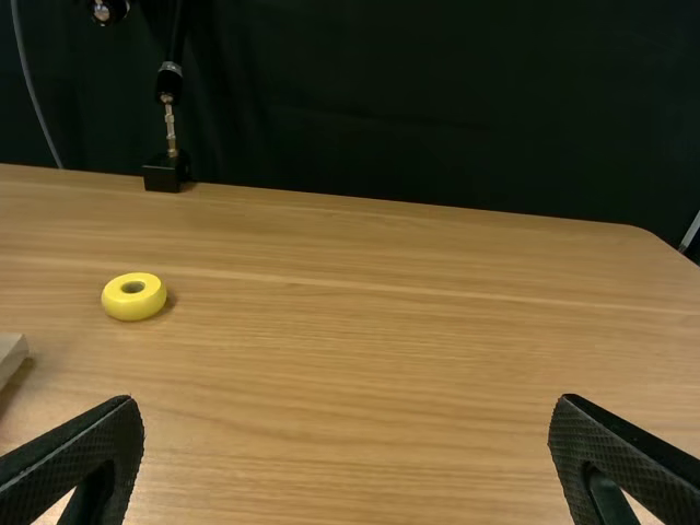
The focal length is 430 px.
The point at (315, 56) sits 62 centimetres from the camera.
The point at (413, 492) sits 24 centimetres from the camera.
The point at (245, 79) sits 64 centimetres from the camera.
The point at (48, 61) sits 63 centimetres from the camera.
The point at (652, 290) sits 47 centimetres from the camera.
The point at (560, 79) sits 63 centimetres from the camera.
